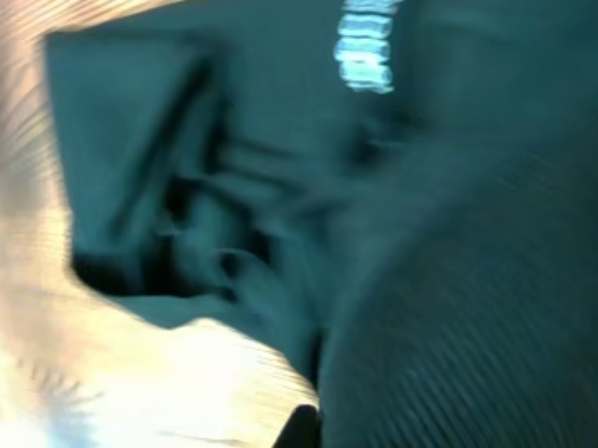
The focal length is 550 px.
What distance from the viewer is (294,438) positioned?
0.254ft

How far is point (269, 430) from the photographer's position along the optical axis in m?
0.35

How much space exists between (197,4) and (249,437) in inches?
10.61

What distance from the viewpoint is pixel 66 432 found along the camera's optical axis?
0.59m

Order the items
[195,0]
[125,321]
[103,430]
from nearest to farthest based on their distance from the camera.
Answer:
[195,0] < [125,321] < [103,430]

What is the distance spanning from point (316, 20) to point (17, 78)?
32.5 centimetres

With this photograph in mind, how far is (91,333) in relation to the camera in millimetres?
484

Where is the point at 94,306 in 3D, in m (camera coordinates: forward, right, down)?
(0.466, -0.170, 0.069)

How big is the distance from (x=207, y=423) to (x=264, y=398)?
0.252ft

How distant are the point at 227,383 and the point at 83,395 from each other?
23.5 centimetres

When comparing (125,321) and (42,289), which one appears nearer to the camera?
(125,321)

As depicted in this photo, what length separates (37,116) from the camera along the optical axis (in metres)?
0.45

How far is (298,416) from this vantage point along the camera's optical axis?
0.09m

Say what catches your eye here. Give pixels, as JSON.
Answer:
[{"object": "ribbed black cloth", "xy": [521, 324]}]

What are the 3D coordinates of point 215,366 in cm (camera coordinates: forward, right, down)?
(37.1, -5.6, 9.7)

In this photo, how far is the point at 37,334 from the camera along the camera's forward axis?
568 mm

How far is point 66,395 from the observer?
55.9cm
